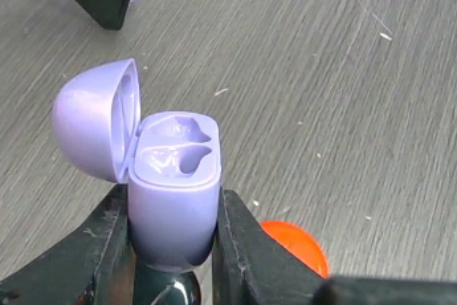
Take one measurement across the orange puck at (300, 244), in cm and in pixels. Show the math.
True size ≈ 3.4 cm
Edges: (270, 220), (327, 265)
Size in the image = √((327 − 270)² + (265 − 220)²) = 73 px
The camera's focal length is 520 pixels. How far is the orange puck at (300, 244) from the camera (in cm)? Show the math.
Distance from the camera = focal length × true size ÷ size in the image = 520 × 3.4 ÷ 73 = 24.2 cm
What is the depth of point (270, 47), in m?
0.342
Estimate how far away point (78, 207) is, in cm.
27.8
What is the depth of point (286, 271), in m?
0.087
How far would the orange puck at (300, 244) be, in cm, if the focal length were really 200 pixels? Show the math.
Distance from the camera = focal length × true size ÷ size in the image = 200 × 3.4 ÷ 73 = 9.3 cm
